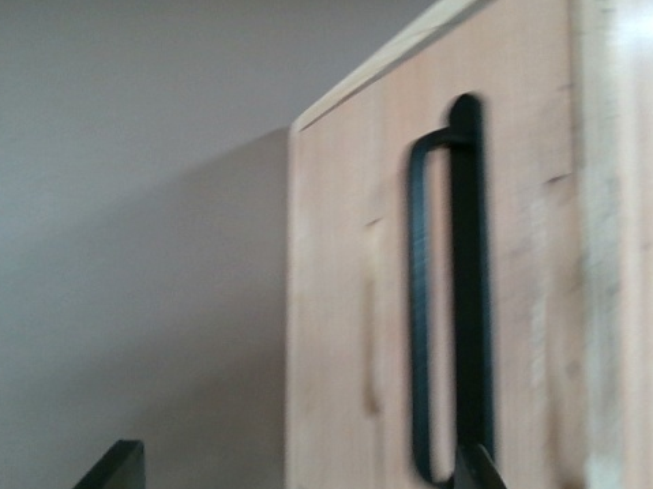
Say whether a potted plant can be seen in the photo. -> No, there is no potted plant in view.
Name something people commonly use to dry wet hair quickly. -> A hair dryer
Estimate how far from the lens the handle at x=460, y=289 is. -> approximately 0.213 metres
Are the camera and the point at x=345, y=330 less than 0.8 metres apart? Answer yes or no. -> yes
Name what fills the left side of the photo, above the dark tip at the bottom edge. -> It is a plain grey wall with a shadow on it.
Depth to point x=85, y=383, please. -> approximately 0.377 metres
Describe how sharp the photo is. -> Somewhat blurry
